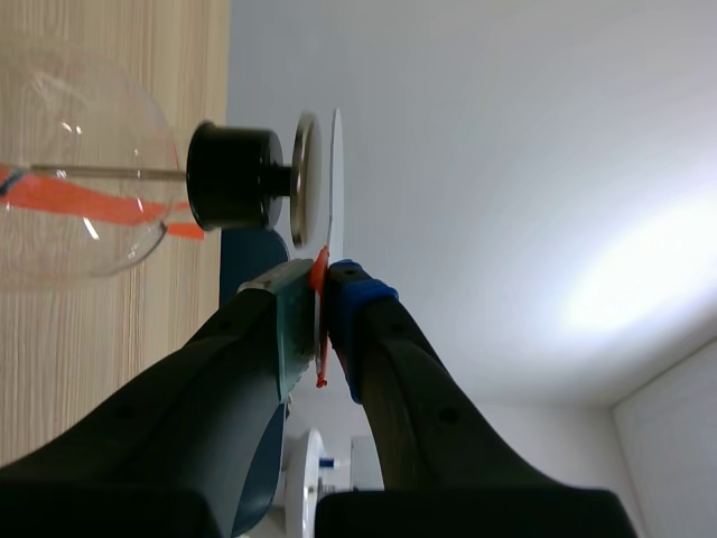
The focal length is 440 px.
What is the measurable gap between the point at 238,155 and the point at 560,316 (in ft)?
6.390

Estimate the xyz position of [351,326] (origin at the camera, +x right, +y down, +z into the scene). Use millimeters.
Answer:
(-3, 14, 103)

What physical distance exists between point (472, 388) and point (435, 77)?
1.887 meters

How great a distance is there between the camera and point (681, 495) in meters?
2.066

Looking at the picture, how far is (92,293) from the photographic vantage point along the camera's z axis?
10.90 inches

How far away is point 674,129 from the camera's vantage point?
45.01 inches

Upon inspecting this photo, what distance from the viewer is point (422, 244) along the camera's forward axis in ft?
5.015

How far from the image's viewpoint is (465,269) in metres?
1.626

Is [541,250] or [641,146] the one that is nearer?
[641,146]

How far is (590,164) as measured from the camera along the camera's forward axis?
48.75 inches

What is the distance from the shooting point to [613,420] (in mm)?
2594

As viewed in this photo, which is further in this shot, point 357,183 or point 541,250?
point 541,250

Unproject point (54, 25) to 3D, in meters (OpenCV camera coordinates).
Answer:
(-0.164, -0.127, 0.229)

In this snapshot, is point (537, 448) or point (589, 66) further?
point (537, 448)

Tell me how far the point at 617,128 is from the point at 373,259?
854mm

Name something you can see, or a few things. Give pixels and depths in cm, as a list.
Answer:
- black stopper [230,173]: 14.2 cm

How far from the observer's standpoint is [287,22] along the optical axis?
94.1 centimetres

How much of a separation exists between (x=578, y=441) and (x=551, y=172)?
1.946 m
